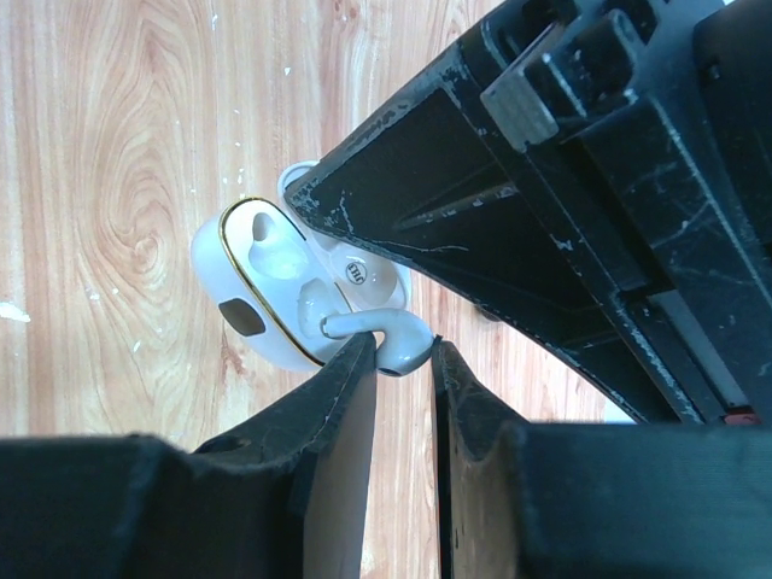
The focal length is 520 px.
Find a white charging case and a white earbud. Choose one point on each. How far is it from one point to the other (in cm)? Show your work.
White charging case: pixel (267, 280), depth ≈ 13.8 cm
White earbud: pixel (404, 350), depth ≈ 13.8 cm
Difference across the image ≈ 4.1 cm
Depth difference = 13.8 − 13.8 = 0.0 cm
Straight-line distance = √(difference across the image² + depth difference²) = √(4.1² + 0.0²) = 4.1 cm
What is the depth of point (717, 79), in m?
0.072
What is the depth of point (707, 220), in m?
0.067
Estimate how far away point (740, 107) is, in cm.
7.0
